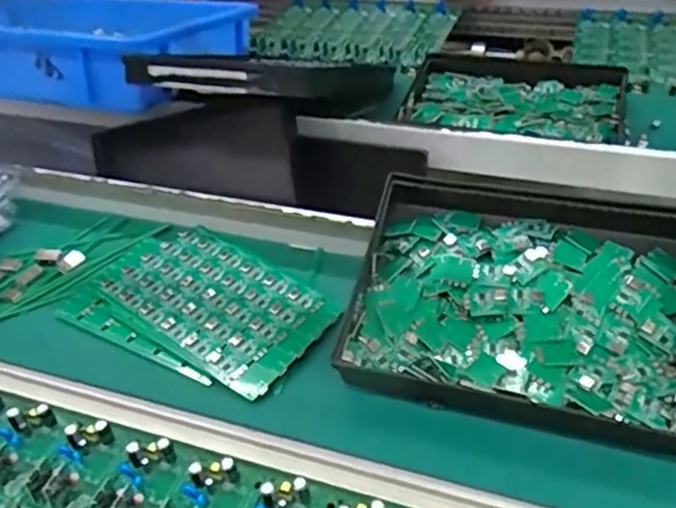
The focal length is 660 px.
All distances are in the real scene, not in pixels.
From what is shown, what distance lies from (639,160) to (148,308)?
0.45 metres

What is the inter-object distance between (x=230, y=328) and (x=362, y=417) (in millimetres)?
122

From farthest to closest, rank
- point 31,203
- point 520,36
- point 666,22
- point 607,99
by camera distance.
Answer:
1. point 520,36
2. point 666,22
3. point 607,99
4. point 31,203

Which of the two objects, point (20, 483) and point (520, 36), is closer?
point (20, 483)

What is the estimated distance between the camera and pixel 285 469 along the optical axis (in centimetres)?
40.9

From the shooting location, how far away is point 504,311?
44.9 centimetres

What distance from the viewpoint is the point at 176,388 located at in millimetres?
464

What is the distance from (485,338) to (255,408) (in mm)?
163

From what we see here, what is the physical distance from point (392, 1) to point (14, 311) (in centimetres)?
78.8

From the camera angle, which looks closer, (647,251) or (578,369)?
(578,369)

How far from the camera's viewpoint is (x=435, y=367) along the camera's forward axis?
43.2 centimetres

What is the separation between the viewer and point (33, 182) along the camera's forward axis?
0.64 m

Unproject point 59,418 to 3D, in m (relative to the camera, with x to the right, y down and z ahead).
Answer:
(-0.193, 0.114, 0.456)

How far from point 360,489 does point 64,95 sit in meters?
0.55

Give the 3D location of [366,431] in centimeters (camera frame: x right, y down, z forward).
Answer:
(1.9, 11.7, 43.4)

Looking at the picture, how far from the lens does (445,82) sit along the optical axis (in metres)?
0.77

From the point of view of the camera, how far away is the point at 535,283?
0.46 m

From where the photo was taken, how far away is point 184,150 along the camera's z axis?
27.27 inches

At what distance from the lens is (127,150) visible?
702mm

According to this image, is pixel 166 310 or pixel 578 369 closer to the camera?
pixel 578 369

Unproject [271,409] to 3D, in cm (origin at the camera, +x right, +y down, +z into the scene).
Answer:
(-4.5, 10.5, 44.6)

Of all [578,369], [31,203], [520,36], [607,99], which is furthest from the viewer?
[520,36]

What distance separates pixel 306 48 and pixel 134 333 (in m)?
0.57
